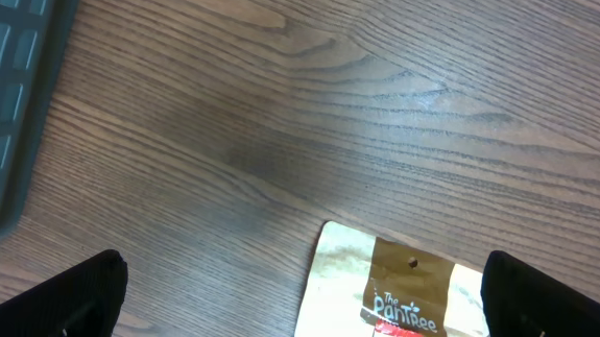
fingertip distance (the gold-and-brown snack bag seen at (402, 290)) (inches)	8
